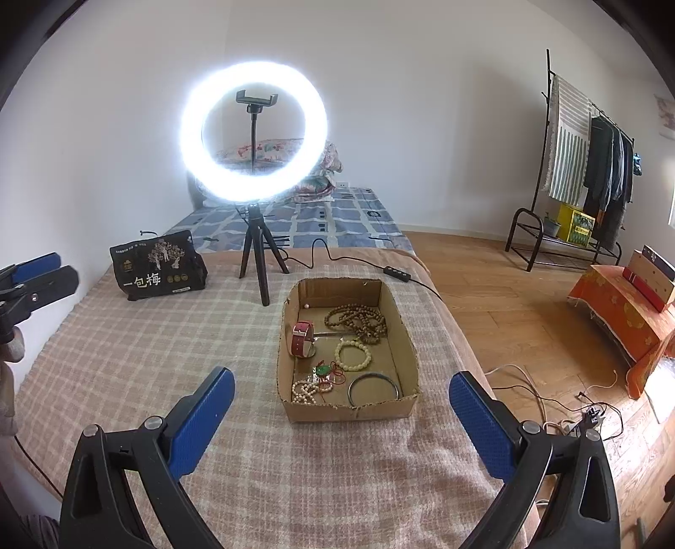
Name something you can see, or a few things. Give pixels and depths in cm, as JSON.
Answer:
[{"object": "jewelry box", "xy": [295, 412], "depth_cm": 27.2}]

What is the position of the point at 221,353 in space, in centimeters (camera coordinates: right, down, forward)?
(-19.6, 10.0, 39.3)

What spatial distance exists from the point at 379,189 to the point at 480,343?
124.0 cm

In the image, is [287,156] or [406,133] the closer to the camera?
[287,156]

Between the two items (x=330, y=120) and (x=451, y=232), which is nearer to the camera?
(x=330, y=120)

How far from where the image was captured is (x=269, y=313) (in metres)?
0.49

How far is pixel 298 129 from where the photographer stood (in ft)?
4.58

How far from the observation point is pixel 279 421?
30.4 centimetres

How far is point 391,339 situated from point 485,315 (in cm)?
84.6

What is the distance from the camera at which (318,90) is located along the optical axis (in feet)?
4.20

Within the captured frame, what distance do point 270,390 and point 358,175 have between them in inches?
63.12

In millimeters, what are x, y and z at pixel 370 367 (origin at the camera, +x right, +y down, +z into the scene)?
(46, 112, 382)

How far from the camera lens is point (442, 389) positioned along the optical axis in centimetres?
34.8

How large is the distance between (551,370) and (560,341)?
0.800ft

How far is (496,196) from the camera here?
1672 millimetres

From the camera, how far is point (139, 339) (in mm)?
393

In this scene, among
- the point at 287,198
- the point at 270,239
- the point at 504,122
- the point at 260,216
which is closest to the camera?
the point at 260,216

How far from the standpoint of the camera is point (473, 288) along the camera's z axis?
122.9cm
